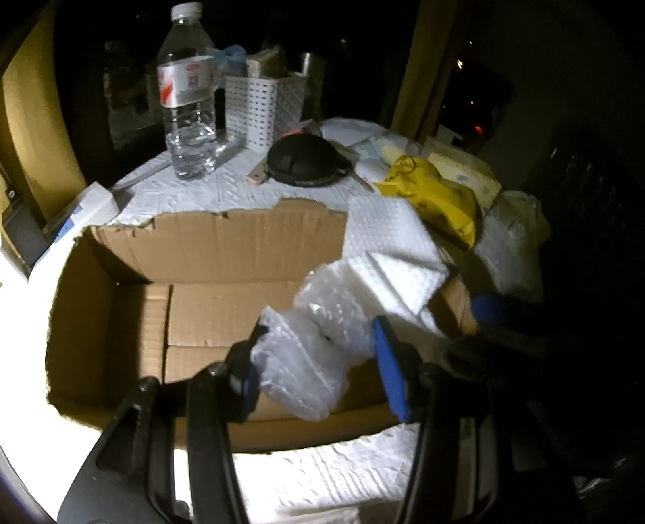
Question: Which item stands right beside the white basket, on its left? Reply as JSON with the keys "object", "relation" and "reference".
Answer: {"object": "clear plastic bottle", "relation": "next to", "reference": "white basket"}

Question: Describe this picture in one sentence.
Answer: A dark gripper with blue pads holds a crumpled piece of clear plastic over an open cardboard box, with a water bottle, a white basket and other clutter behind it.

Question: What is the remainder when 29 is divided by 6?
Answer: The remainder is 5.

Question: Along the viewing direction, how far away is the open cardboard box at column 210, row 250, in mm?
Answer: The camera is 160 mm from the open cardboard box at column 210, row 250.

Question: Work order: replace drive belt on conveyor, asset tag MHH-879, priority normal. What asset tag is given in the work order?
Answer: MHH-879

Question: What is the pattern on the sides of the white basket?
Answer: Its sides are covered in a regular grid of small holes.

Question: From the camera, how far is the spot at column 171, row 373, in mm?
Answer: About 135 mm from the camera.

Question: From this vantage point, how far off is the tabletop at column 226, row 190, in mm?
Answer: Maybe 265 mm.

